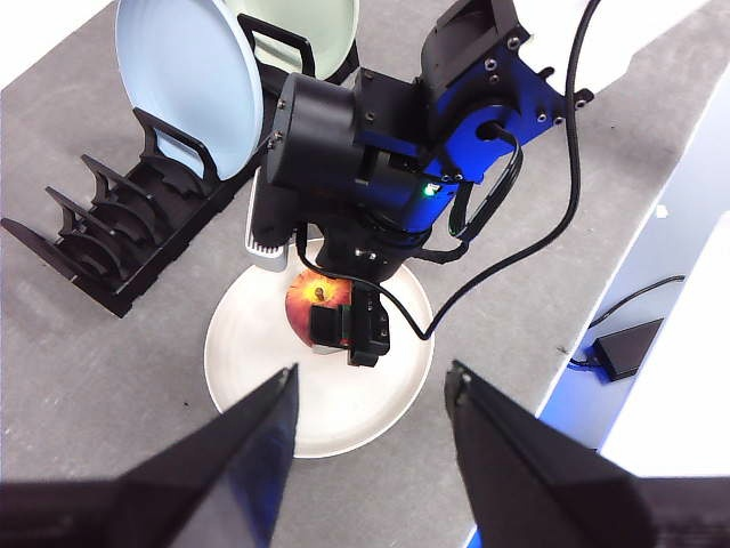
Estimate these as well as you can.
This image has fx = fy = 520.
pixel of the blue plate - x=188, y=74
range to the apple - 39.0 centimeters
